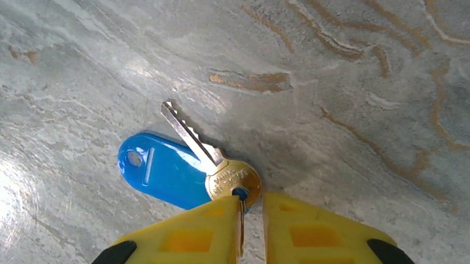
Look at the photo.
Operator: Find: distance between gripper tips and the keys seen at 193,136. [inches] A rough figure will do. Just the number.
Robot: 1
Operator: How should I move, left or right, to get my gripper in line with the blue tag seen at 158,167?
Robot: left
